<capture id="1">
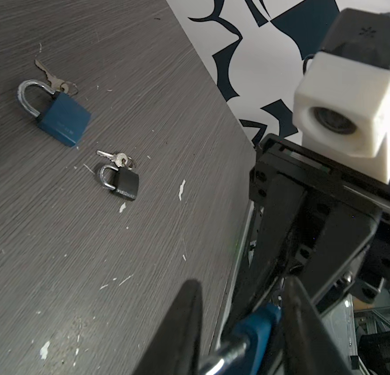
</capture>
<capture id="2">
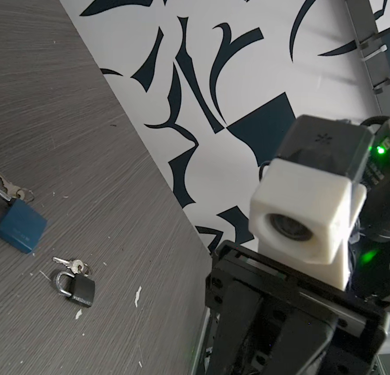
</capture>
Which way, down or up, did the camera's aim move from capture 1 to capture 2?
Up.
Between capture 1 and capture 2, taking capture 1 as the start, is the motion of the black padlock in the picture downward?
Yes.
